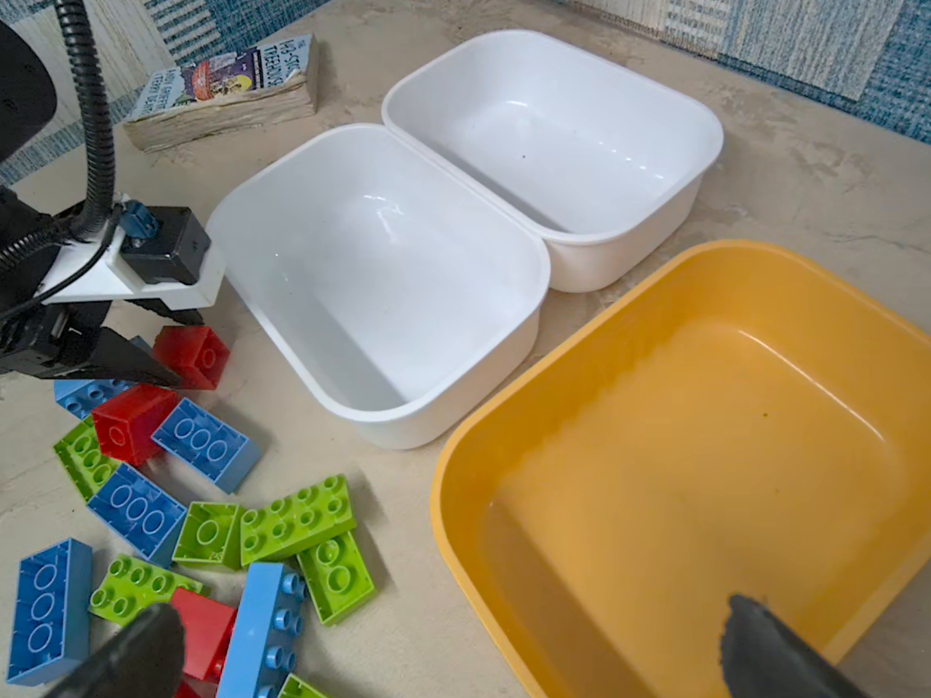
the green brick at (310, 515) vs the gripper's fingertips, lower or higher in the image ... higher
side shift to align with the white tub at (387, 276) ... left 46 millimeters
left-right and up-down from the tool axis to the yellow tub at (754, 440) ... right 174 millimeters, down 109 millimeters
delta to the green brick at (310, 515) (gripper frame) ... left 77 millimeters, down 143 millimeters, forward 174 millimeters
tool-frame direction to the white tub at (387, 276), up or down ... down
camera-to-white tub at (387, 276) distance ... 431 millimeters
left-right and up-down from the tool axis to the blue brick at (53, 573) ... left 234 millimeters, down 184 millimeters
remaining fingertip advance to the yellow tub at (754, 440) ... 191 millimeters
